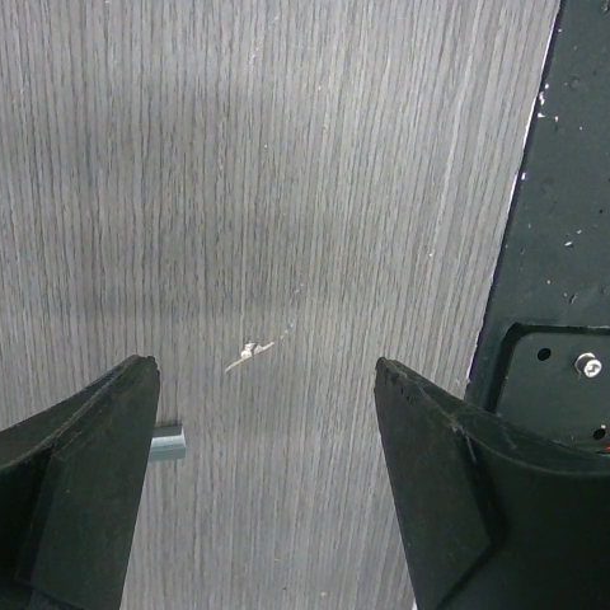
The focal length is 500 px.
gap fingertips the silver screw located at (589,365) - 16.6 centimetres
